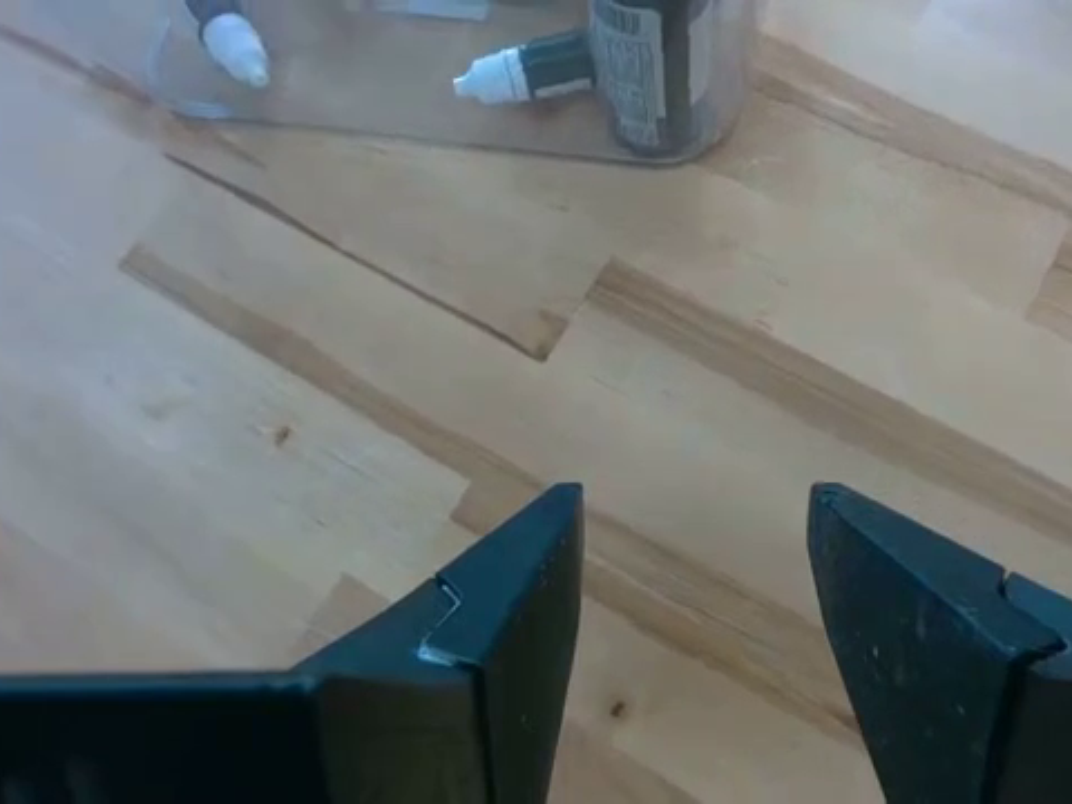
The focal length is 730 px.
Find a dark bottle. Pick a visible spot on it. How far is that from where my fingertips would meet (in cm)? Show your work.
Where the fingertips would meet: pixel (711, 524), depth ≈ 10.9 cm
Dark bottle: pixel (657, 63), depth ≈ 20.8 cm
Forward = object depth − fingertip depth = 20.8 − 10.9 = 9.9 cm
Right of the fingertips ≈ -0.6 cm
Down from the fingertips ≈ -11.4 cm
Straight-line distance = √(forward² + right² + down²) = √(9.9² + (-0.6)² + (-11.4)²) = 15.1 cm
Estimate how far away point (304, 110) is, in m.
0.270
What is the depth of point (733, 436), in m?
0.229
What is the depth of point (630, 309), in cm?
24.2
